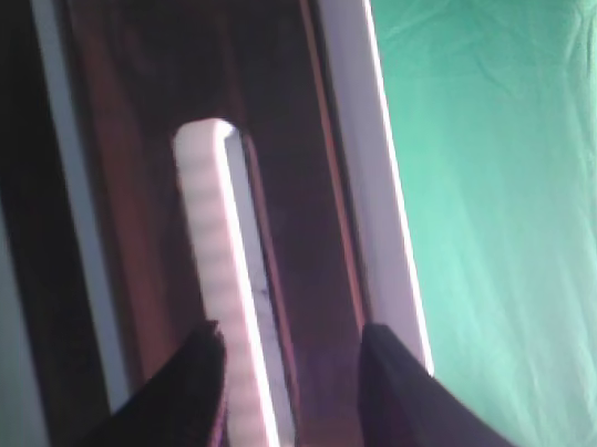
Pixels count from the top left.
The distance from the camera to point x=506, y=232 is 15 inches.
Of the white bar handle @ x=233, y=295 and point x=559, y=232, the shallower in depth is the white bar handle @ x=233, y=295.
Of point x=102, y=132 and point x=549, y=9, the one sitting further away is point x=549, y=9.
The depth at point x=248, y=164 is 7 inches.
The photo places point x=321, y=79 at a depth of 7 inches.
As the crow flies, the white bar handle @ x=233, y=295 to point x=506, y=232 is 11 inches.
